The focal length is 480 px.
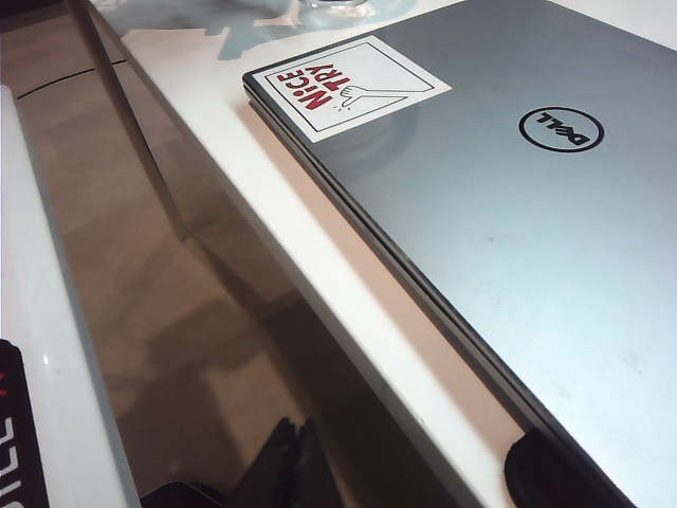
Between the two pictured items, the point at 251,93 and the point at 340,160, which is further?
the point at 251,93

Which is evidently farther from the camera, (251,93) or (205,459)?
(205,459)

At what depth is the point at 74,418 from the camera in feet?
0.582

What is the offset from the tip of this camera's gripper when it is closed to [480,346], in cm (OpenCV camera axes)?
(5.6, -0.5, 7.2)

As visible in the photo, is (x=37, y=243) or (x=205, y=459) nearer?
(x=37, y=243)

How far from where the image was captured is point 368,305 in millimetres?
204

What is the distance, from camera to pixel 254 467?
8.3 cm

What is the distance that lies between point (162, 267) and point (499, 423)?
124.1 centimetres

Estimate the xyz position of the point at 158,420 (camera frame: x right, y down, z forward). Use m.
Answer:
(-0.384, 0.346, 0.996)

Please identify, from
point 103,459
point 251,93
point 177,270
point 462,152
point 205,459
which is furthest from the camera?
point 177,270

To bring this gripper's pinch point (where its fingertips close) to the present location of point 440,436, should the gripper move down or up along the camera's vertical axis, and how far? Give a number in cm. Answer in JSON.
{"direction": "down", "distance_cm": 2.6}

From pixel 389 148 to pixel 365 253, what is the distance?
58 mm

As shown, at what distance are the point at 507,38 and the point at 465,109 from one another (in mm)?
89

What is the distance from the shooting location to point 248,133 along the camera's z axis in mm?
296

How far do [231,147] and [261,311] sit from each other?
2.969ft

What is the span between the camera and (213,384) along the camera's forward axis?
103.9 centimetres

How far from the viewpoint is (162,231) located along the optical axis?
1376mm

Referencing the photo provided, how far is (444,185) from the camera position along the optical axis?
0.222 meters

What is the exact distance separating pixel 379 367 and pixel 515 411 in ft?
0.164

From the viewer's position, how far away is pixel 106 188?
1.522m

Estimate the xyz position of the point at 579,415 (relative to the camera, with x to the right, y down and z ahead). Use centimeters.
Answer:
(7.1, 4.9, 14.6)

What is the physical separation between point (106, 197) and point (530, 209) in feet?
5.023

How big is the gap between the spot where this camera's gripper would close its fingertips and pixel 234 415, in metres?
0.965

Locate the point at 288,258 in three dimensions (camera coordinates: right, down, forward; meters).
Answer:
(-0.027, 0.003, 0.228)

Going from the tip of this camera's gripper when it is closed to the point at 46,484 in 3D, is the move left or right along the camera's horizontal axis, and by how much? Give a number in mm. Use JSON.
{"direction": "left", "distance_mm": 92}

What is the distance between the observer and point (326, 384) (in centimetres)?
101.7

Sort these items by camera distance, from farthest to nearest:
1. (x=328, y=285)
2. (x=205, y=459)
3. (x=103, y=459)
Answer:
1. (x=205, y=459)
2. (x=328, y=285)
3. (x=103, y=459)
